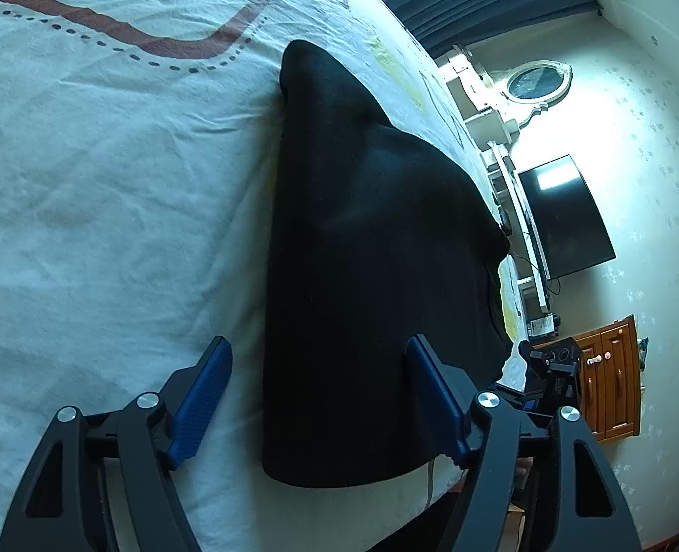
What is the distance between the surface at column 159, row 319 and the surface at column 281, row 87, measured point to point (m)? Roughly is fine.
It comes to 0.16 meters.
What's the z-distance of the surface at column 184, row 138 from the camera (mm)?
Looks like 114 millimeters.
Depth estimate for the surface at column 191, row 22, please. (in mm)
Roughly 128 millimeters from the viewpoint.
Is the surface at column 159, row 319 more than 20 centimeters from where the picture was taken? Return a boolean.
false
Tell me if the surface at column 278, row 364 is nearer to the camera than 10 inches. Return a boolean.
true
